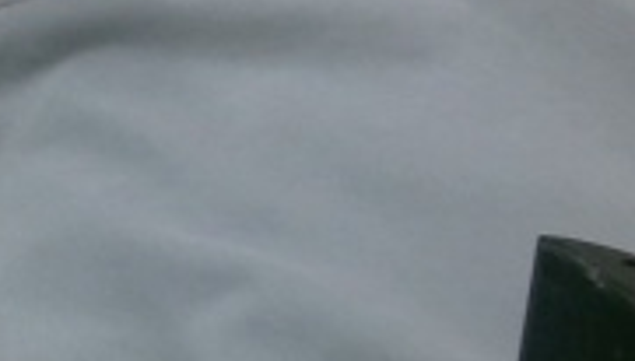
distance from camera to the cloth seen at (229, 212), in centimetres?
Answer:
Approximately 19.3 cm.
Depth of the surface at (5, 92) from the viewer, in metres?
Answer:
0.202 m or so.
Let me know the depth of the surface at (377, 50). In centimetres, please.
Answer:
It's roughly 23.7 cm from the lens.
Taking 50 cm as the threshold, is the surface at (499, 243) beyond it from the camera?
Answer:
no
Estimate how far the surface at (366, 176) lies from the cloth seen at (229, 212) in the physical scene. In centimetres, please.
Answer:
Roughly 3.7 cm in a straight line.
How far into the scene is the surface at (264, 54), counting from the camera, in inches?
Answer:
9.2 in from the camera.
